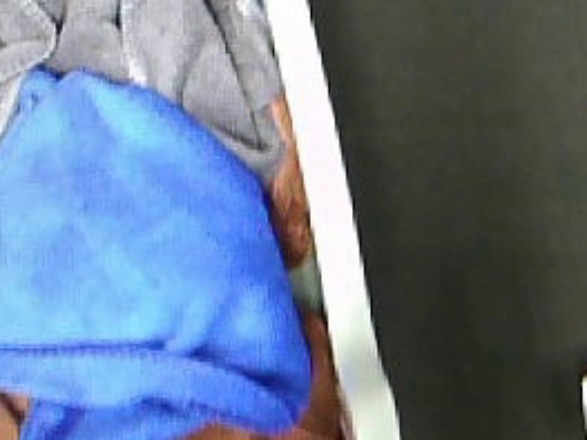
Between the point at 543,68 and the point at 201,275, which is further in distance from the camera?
the point at 543,68

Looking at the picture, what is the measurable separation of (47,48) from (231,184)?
0.290ft

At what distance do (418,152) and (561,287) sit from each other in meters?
0.077

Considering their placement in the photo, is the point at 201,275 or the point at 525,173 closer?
the point at 201,275

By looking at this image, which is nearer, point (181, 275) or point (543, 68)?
point (181, 275)

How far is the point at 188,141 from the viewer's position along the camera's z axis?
384 mm

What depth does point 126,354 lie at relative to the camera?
0.368m

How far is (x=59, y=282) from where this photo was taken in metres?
0.381

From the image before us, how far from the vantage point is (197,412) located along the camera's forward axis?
37.2 centimetres

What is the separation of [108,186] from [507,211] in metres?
0.164

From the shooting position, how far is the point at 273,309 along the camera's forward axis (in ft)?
1.229

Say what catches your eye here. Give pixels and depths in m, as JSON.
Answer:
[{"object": "blue cloth", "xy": [99, 257], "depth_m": 0.379}]

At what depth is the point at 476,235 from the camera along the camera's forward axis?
44.5cm

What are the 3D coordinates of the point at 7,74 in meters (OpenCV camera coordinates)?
(-0.105, -0.054, 0.402)

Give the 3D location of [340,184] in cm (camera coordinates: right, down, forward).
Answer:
(1.2, -0.9, 29.1)

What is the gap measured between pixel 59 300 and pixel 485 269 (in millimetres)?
170

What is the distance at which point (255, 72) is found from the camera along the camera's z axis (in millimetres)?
390

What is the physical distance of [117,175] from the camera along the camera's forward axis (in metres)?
0.385
